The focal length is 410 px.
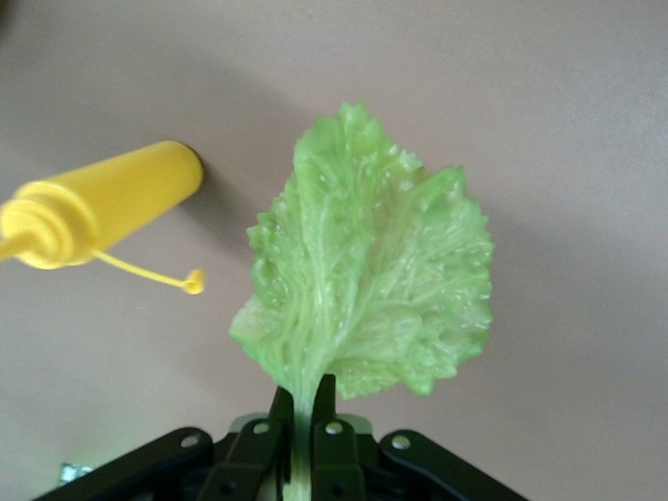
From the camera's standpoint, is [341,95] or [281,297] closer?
[281,297]

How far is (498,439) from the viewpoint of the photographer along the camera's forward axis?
400 millimetres

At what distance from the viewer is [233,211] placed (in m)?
0.344

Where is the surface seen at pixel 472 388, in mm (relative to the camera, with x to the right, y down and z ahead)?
(128, 129, 380)

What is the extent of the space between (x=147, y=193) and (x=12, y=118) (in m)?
0.191

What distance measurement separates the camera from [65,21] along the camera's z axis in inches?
11.88

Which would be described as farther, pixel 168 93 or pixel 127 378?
pixel 127 378

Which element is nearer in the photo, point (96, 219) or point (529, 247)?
point (96, 219)

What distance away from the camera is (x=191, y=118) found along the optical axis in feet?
1.040

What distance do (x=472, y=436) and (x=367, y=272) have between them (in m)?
0.343

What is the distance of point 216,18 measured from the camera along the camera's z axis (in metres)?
0.285

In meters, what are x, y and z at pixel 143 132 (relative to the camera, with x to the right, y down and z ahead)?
(-0.158, -0.098, 0.328)

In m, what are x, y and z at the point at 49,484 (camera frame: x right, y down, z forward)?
(-0.398, 0.322, 0.555)

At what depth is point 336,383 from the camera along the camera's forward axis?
0.502ft

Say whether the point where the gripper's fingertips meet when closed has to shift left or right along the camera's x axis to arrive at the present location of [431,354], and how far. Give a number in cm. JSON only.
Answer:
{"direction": "right", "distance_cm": 4.5}

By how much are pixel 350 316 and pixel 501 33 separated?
0.759 feet

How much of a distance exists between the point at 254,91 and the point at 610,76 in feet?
0.802

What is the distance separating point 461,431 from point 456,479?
1.138 ft

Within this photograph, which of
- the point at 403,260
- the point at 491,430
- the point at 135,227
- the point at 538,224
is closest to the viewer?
the point at 403,260

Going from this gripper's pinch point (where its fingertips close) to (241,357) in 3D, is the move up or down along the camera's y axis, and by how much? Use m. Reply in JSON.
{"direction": "down", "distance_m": 0.047}

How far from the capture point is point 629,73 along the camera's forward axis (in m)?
0.260

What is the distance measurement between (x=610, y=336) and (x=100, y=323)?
19.08 inches

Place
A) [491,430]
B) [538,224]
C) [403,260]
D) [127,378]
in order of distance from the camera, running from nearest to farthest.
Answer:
[403,260], [538,224], [491,430], [127,378]

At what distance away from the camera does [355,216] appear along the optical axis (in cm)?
14.0

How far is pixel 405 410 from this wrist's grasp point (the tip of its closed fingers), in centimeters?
27.1

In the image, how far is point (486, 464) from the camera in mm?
416

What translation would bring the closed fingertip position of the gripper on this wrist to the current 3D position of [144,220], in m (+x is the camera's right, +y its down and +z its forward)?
(-0.115, -0.080, 0.098)
